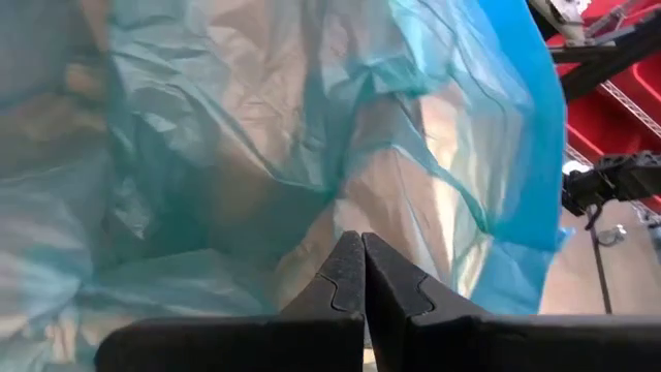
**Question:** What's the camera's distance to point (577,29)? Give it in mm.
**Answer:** 786

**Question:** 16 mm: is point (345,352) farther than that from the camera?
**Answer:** yes

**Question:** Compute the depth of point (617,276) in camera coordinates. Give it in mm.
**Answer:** 2179

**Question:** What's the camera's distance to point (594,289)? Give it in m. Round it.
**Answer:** 2.01

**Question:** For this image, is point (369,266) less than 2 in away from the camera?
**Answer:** no

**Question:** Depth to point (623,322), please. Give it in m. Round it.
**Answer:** 0.04

